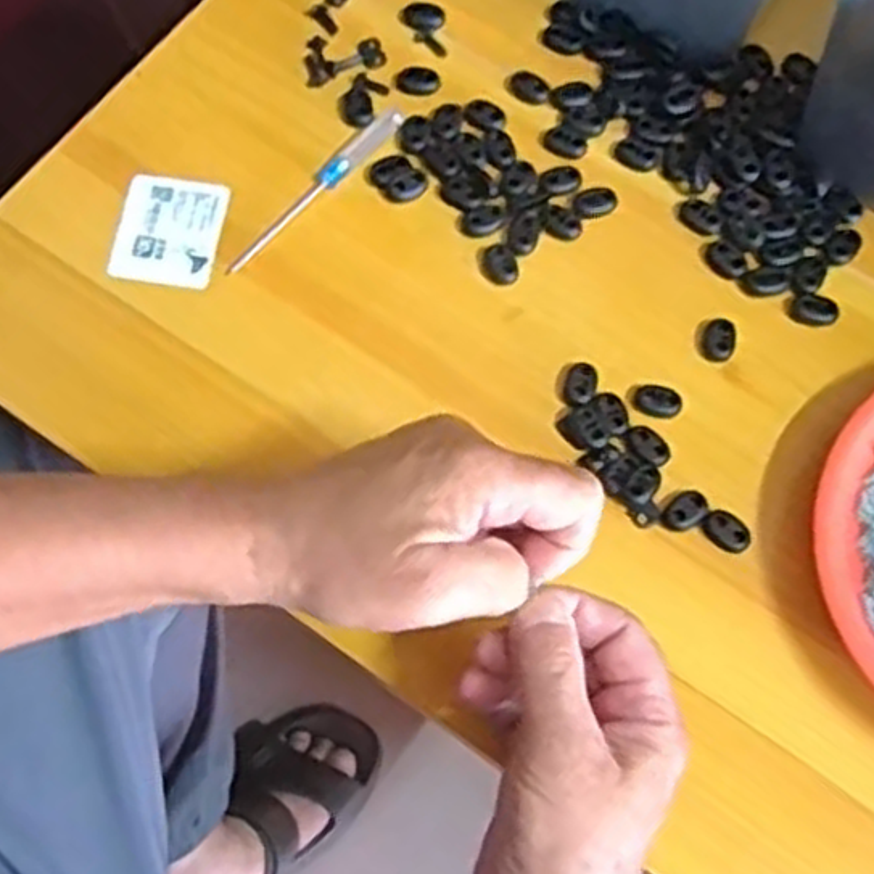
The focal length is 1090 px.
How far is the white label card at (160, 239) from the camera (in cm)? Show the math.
Edge pixels: (181, 178), (156, 285)
Physical size ≈ 5.4 cm
Apparent size = √((181 − 156)² + (285 − 178)²) = 110 px
Distance from the camera = focal length × physical size / apparent size = 1090 × 5.4 / 110 = 53.5 cm
